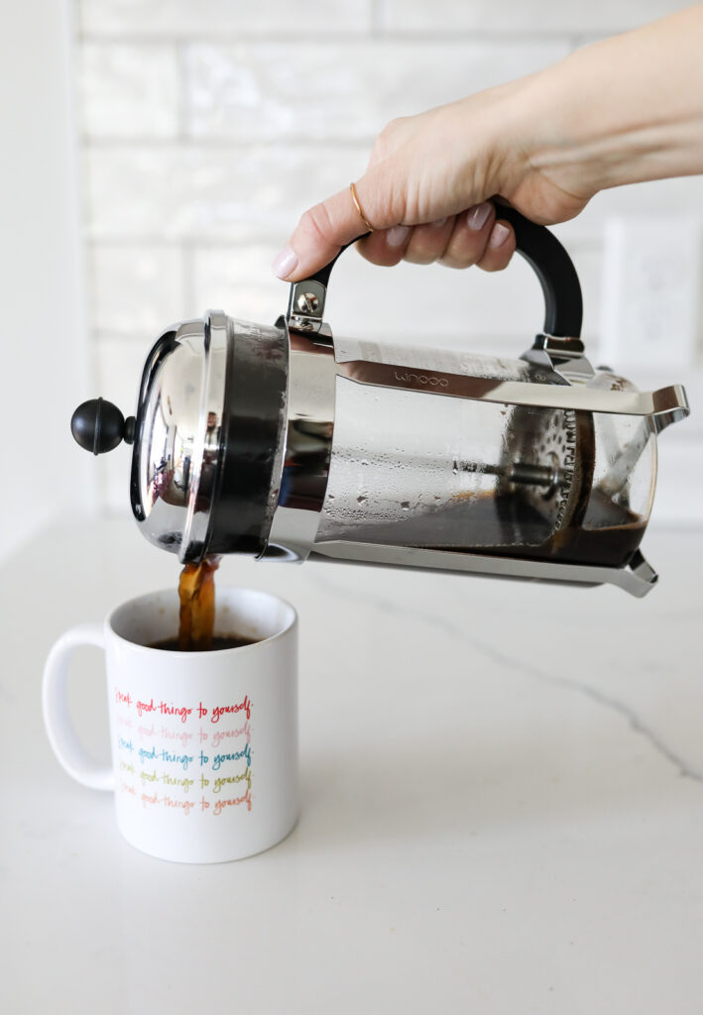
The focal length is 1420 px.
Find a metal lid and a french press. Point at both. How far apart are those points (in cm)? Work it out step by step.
Metal lid: at (180, 434), depth ≈ 56.1 cm
French press: at (397, 446), depth ≈ 58.7 cm
Difference in the image plane ≈ 8.6 cm
Depth difference = 58.7 − 56.1 = 2.6 cm
Total distance = √(difference in the image plane² + depth difference²) = √(8.6² + 2.6²) = 9.0 cm
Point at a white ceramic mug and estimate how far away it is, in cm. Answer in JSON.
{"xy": [191, 726], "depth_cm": 60.3}
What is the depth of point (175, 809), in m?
0.61
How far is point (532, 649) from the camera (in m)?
0.84
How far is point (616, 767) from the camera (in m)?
0.70
